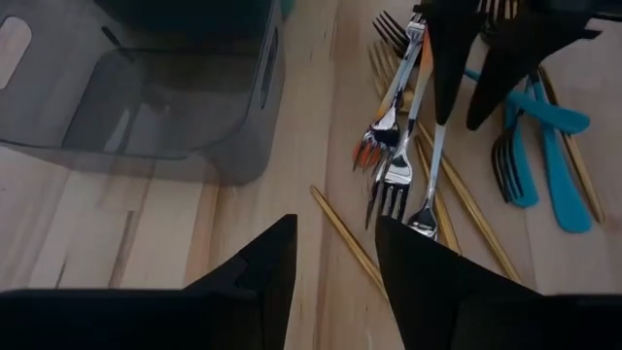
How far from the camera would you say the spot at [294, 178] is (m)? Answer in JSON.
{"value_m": 0.23}
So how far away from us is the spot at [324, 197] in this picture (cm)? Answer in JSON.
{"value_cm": 23}
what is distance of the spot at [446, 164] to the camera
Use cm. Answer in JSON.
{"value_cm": 23}
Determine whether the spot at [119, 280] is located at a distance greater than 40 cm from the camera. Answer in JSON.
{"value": false}
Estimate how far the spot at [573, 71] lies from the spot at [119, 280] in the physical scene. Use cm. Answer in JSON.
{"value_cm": 38}
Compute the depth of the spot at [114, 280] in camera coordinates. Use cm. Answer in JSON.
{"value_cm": 21}
